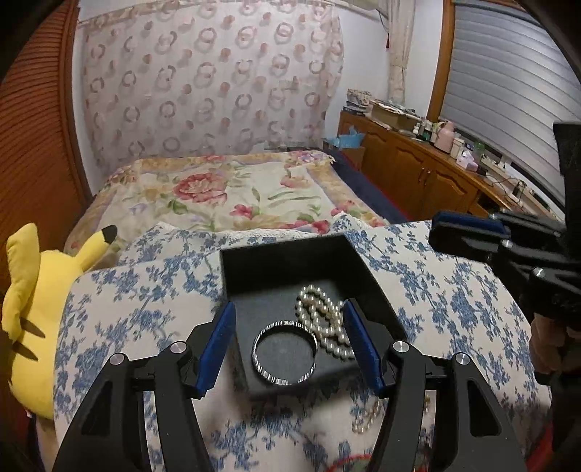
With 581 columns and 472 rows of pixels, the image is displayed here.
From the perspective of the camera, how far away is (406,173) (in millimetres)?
1391

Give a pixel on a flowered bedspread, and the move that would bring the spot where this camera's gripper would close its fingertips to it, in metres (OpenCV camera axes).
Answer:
(232, 192), offset (-0.250, -0.273, 0.795)

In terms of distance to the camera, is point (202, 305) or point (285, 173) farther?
point (285, 173)

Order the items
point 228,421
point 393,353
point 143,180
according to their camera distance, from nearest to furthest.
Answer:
point 393,353 < point 228,421 < point 143,180

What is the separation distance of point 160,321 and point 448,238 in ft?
0.83

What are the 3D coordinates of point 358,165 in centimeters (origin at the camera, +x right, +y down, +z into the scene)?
(59.5, -71.7, 179.5)

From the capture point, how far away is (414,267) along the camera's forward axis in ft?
0.94

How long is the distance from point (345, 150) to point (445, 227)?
5.872ft

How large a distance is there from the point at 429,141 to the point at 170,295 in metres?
1.93

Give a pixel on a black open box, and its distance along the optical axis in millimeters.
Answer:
[290,261], 226 millimeters

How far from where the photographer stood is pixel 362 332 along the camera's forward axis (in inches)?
3.50

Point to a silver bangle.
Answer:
[285,351]

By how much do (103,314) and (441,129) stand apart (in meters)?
1.90

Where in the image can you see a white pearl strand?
[322, 321]

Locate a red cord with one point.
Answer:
[348,461]

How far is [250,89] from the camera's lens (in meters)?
1.52

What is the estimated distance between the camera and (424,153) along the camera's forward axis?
3.959 ft

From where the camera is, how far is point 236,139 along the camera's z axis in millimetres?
1797

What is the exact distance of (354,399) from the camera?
0.16m

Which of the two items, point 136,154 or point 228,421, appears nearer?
point 228,421

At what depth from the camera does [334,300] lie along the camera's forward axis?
234mm

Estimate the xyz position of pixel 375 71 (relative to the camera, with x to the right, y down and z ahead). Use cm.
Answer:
(86.9, -179.9, 163.3)

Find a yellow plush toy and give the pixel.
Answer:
(32, 316)
